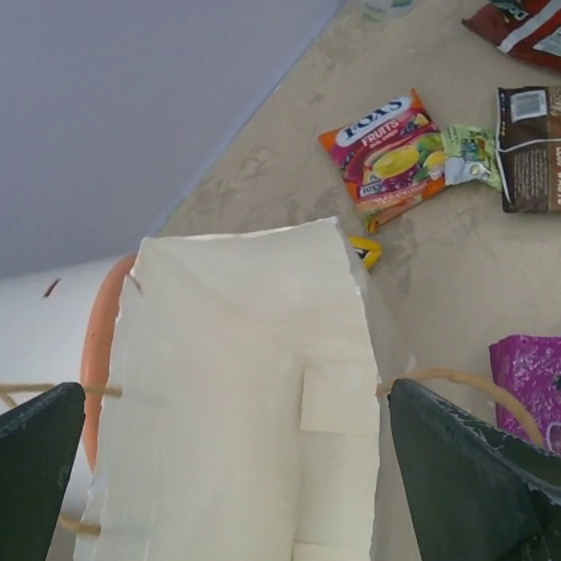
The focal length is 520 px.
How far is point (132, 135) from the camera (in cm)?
63.7
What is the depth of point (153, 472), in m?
0.316
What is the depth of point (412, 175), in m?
0.577
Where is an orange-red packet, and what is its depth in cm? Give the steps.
Location: (388, 155)
Edges: (346, 184), (438, 134)
Size in the image = sqrt((438 - 346)^2 + (184 - 134)^2) = 105 px
Physical size ≈ 11.6 cm
Distance = focal length * physical size / size in the image = 520 * 11.6 / 105 = 57.4 cm
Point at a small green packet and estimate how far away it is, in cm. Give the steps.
Location: (468, 147)
Edges: (446, 161), (495, 156)
Size in the image = sqrt((495 - 446)^2 + (161 - 156)^2) = 49 px
Physical size ≈ 5.2 cm
Distance = focal length * physical size / size in the image = 520 * 5.2 / 49 = 55.2 cm
